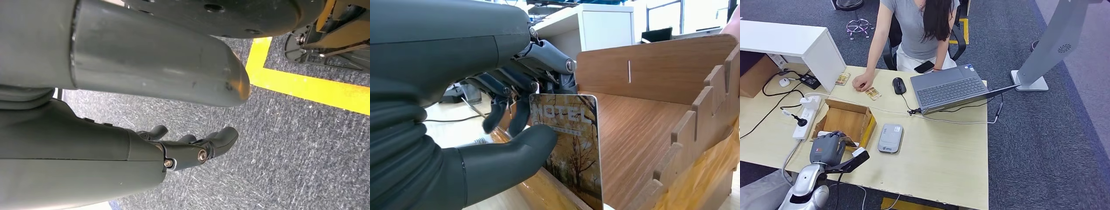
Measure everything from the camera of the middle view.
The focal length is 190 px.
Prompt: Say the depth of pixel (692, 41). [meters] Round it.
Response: about 0.18 meters

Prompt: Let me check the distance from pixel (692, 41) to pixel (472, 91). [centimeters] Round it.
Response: about 77 centimeters

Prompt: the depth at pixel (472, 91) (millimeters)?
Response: about 786 millimeters

